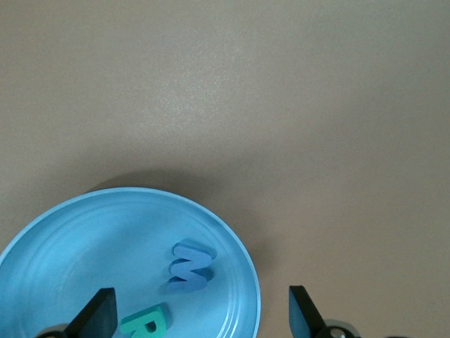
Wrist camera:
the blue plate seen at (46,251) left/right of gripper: left
